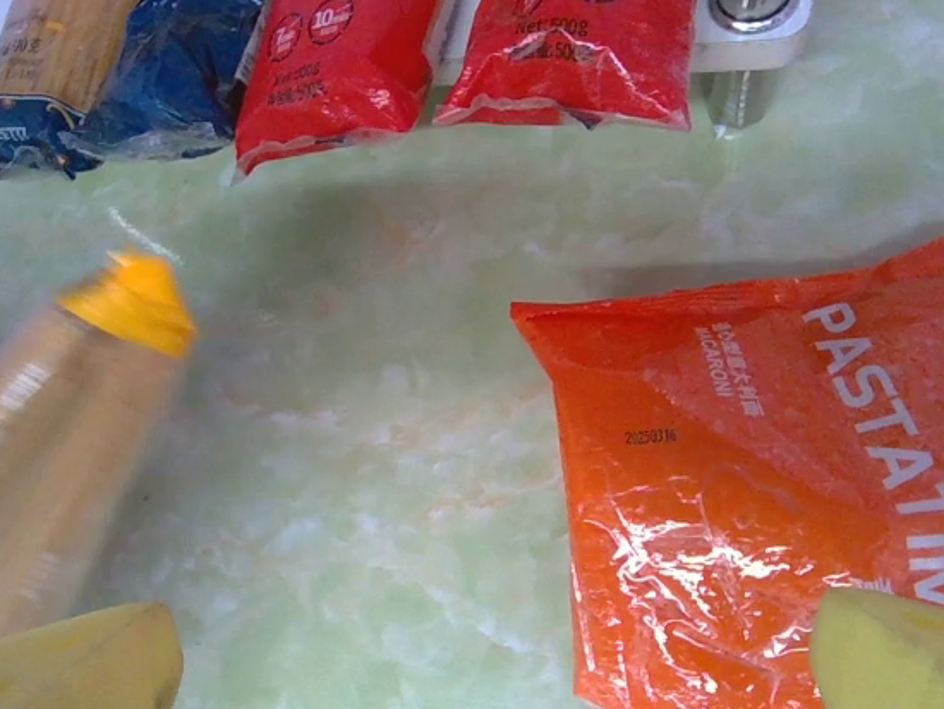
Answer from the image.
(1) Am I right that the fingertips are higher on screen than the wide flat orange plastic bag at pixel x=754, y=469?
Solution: no
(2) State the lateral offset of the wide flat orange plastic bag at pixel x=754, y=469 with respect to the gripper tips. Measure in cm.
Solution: 8.1 to the right
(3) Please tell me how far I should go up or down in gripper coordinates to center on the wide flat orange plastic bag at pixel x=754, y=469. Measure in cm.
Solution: 4.1 down
